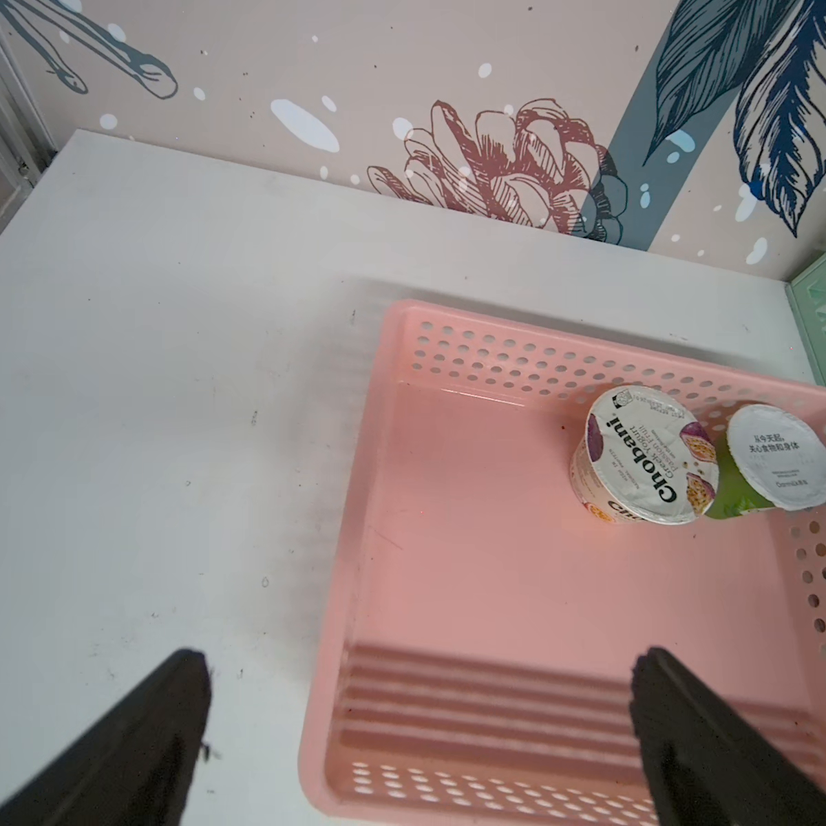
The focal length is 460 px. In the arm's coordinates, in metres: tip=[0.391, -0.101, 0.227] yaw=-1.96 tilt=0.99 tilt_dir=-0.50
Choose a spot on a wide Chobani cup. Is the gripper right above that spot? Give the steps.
Wide Chobani cup: at (648, 466)
Spot straight below the gripper: (363, 678)
Error right in the picture: about 0.178 m
Error up in the picture: about 0.115 m
Picture right, in the arm's axes = (cos(yaw), sin(yaw)) = (cos(-1.96), sin(-1.96)) = (-0.379, -0.925)
Picture up, in the arm's axes = (-sin(yaw), cos(yaw)) = (0.925, -0.379)
Move = error right * picture right + error up * picture up = 0.178 * (-0.379, -0.925) + 0.115 * (0.925, -0.379) = (0.039, -0.208) m
Goal = tip + move = (0.391, -0.101) + (0.039, -0.208) = (0.430, -0.309) m
Length of the move = sqrt(0.039^2 + (-0.208)^2) = 0.212 m
Lined up (within 0.02 m)? 0.212 >= 0.02, so no
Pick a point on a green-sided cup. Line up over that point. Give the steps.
Green-sided cup: at (778, 459)
Spot straight below the gripper: (363, 678)
Error right in the picture: about 0.266 m
Error up in the picture: about 0.120 m
Picture right, in the arm's axes = (cos(yaw), sin(yaw)) = (cos(-1.96), sin(-1.96)) = (-0.379, -0.925)
Picture up, in the arm's axes = (-sin(yaw), cos(yaw)) = (0.925, -0.379)
Move = error right * picture right + error up * picture up = 0.266 * (-0.379, -0.925) + 0.120 * (0.925, -0.379) = (0.010, -0.292) m
Goal = tip + move = (0.391, -0.101) + (0.010, -0.292) = (0.401, -0.393) m
Length of the move = sqrt(0.010^2 + (-0.292)^2) = 0.292 m
Lined up already (within 0.02 m)? 0.292 >= 0.02, so no
